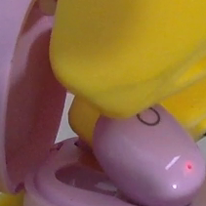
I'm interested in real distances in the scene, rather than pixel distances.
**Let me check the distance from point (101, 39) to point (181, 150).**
2.4 cm

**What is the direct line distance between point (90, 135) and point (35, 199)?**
1.6 cm

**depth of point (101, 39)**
4.9 cm

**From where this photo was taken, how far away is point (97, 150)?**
6.5 cm

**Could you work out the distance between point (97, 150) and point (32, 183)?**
1.3 cm

